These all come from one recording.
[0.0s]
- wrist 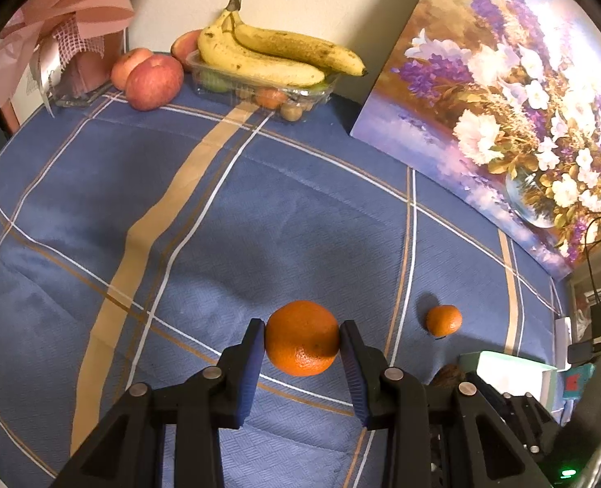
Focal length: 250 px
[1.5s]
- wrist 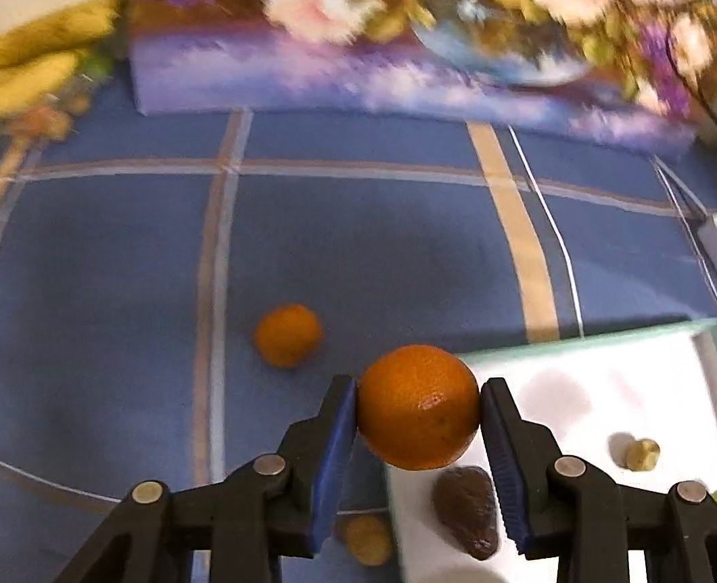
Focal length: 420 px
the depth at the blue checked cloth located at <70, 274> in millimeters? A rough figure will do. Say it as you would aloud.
Two hundred twenty-eight millimetres
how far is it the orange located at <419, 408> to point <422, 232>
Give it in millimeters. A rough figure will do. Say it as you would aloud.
One hundred seventy-eight millimetres
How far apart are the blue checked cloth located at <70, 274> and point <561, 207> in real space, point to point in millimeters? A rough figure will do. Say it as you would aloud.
Three hundred sixty-nine millimetres
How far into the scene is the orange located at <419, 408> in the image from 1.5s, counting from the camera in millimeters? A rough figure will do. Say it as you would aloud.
One hundred twelve millimetres
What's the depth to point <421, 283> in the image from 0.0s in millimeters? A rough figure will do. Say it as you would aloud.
Two hundred twenty-nine millimetres
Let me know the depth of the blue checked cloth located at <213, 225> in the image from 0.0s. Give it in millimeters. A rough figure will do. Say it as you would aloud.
Two hundred millimetres
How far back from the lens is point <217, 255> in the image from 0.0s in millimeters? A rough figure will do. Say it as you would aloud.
One hundred ninety-one millimetres
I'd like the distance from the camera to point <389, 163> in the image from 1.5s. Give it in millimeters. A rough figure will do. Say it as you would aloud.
Two hundred ninety-nine millimetres
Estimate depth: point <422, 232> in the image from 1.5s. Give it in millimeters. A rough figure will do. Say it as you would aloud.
Two hundred seventy-three millimetres
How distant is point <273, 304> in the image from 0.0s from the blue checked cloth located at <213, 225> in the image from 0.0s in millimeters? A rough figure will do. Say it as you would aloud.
Eighty-one millimetres
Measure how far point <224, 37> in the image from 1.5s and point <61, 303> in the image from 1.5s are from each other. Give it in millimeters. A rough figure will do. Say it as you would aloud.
Two hundred eighteen millimetres
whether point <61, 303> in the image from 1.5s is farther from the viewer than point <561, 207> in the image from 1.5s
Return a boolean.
False
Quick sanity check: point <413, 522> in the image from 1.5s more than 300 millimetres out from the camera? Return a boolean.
False
